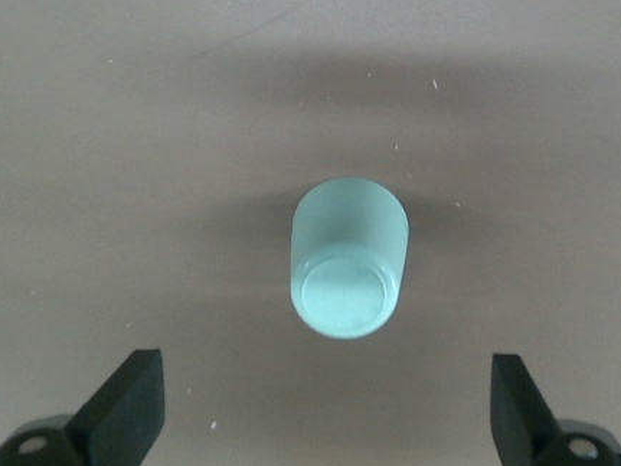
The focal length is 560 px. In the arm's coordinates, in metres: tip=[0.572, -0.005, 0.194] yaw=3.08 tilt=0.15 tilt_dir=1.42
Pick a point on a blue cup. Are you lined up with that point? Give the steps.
Blue cup: pixel (347, 221)
Where the gripper would land: (353, 174)
Error right in the picture ≈ -0.001 m
Error up in the picture ≈ -0.012 m
Picture right, in the arm's axes = (cos(yaw), sin(yaw)) = (cos(3.08), sin(3.08)) = (-0.998, 0.062)
Picture up, in the arm's axes = (-sin(yaw), cos(yaw)) = (-0.062, -0.998)
Move = error right × picture right + error up × picture up = -0.001 × (-0.998, 0.062) + (-0.012) × (-0.062, -0.998) = (0.002, 0.012) m
Goal = tip + move = (0.572, -0.005) + (0.002, 0.012) = (0.574, 0.007) m
Length of the move = √(0.002² + 0.012²) = 0.012 m
Lined up (within 0.02 m)? 0.012 < 0.02, so yes
